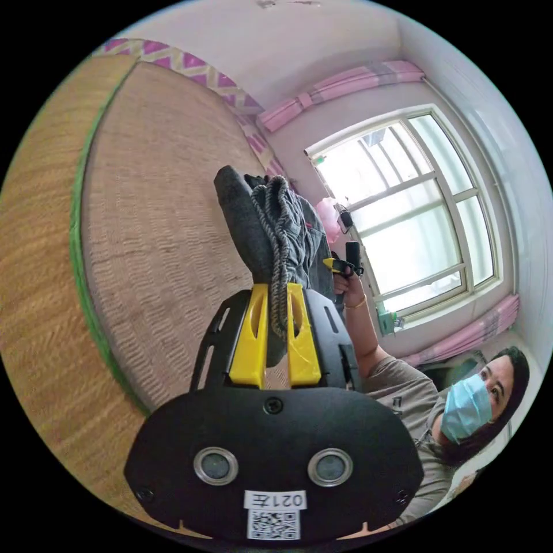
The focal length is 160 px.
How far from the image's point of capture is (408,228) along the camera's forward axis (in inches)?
79.13

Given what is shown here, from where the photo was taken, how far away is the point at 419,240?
1979 mm

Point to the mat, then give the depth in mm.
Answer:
[162, 230], 395 mm

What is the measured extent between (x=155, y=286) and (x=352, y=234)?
2.572 meters

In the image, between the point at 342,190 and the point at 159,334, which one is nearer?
the point at 159,334

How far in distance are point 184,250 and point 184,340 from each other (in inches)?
10.58

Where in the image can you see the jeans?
[270, 230]

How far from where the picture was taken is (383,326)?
239.5cm

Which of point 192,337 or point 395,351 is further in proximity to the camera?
point 395,351

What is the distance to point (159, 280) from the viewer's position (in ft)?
1.157

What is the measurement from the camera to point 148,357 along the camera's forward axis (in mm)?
265

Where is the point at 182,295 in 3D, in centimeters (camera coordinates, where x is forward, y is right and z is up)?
(40.0, -26.4, -3.8)

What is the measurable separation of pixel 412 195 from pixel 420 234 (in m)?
0.630

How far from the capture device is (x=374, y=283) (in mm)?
2449

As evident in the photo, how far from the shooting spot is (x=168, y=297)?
0.361m

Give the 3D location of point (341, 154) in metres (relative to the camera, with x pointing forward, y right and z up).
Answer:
(2.013, 1.018, 2.062)

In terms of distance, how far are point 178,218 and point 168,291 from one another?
10.26 inches

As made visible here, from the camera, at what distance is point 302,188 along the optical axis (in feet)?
7.478

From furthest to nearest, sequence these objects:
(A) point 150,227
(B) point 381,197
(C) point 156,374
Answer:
(B) point 381,197, (A) point 150,227, (C) point 156,374
